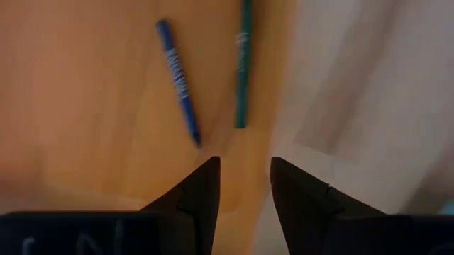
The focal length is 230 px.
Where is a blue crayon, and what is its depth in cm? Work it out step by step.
Location: (172, 57)
Endpoints: (160, 20), (200, 147)
Size in the image = √((200 − 160)² + (147 − 20)²) = 133 px
True size ≈ 8.8 cm
Depth = focal length × true size ÷ size in the image = 230 × 8.8 ÷ 133 = 15.2 cm
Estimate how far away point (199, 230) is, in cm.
6.2
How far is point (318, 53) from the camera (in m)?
0.140
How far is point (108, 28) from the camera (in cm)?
15.0
